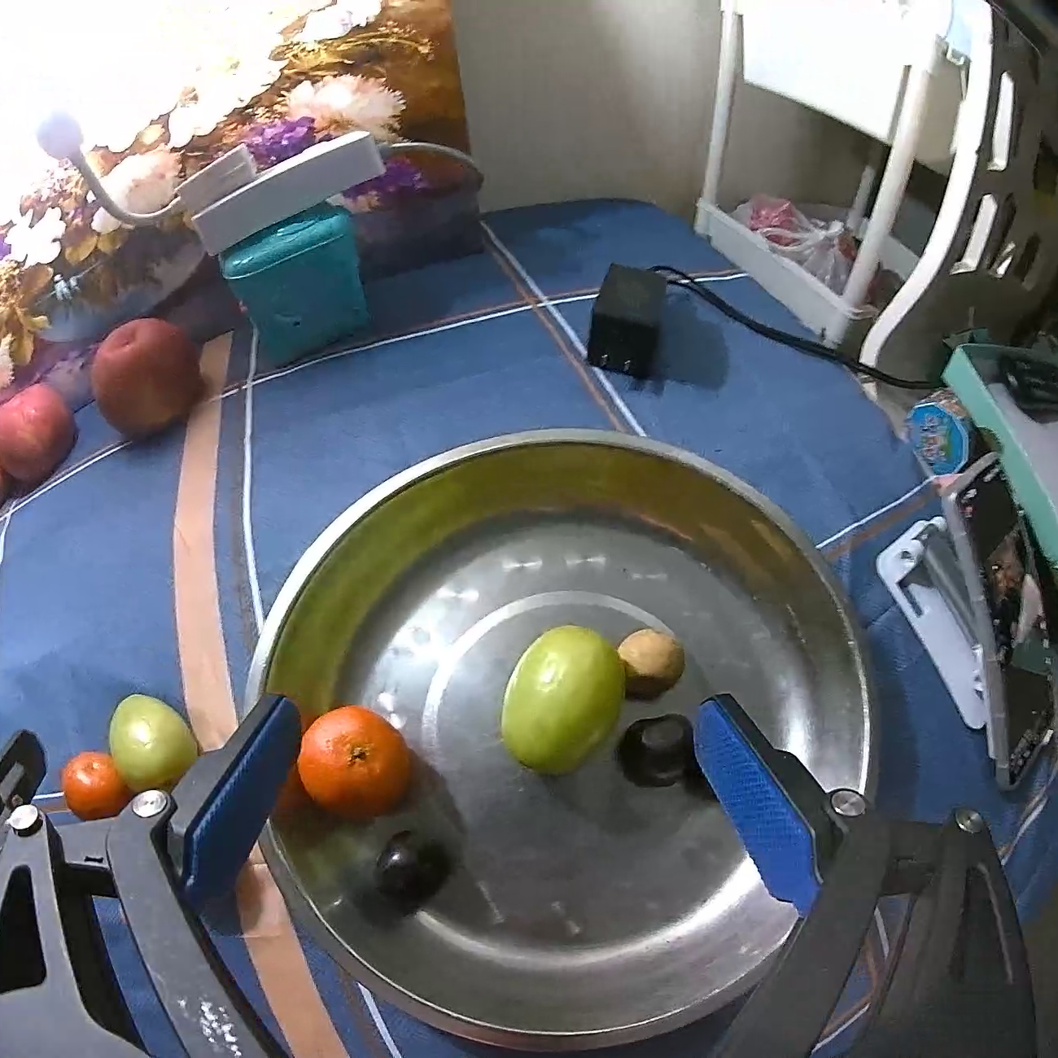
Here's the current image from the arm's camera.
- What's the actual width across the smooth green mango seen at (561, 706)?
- 38 millimetres
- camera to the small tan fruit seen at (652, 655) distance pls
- 169 millimetres
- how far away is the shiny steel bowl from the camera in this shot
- 146 millimetres
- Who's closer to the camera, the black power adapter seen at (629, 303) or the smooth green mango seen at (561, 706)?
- the smooth green mango
